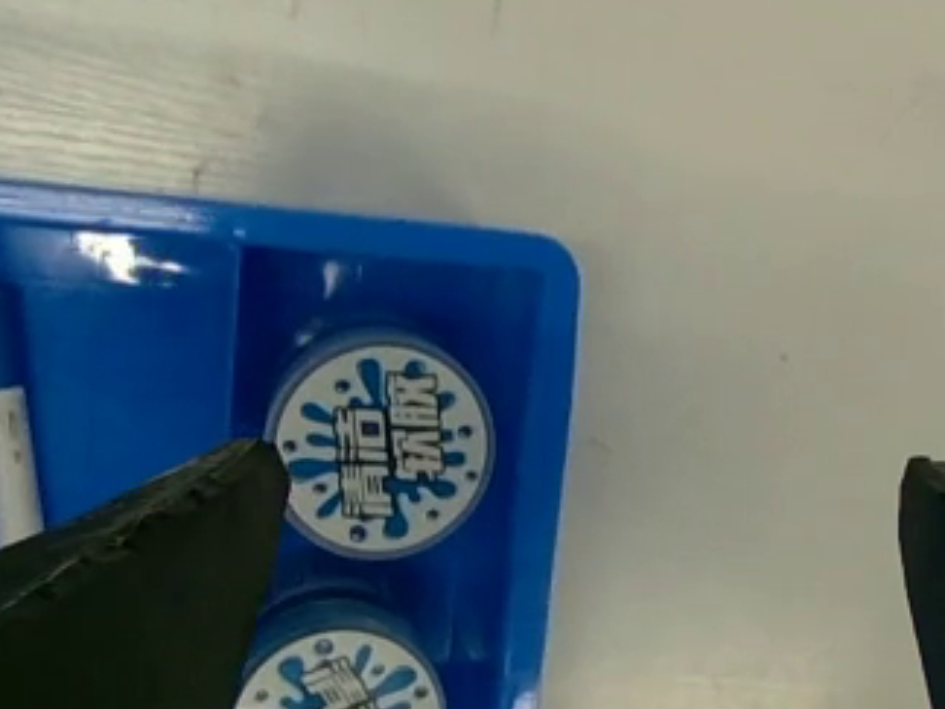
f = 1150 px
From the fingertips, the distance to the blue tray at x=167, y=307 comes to twenty-six centimetres.
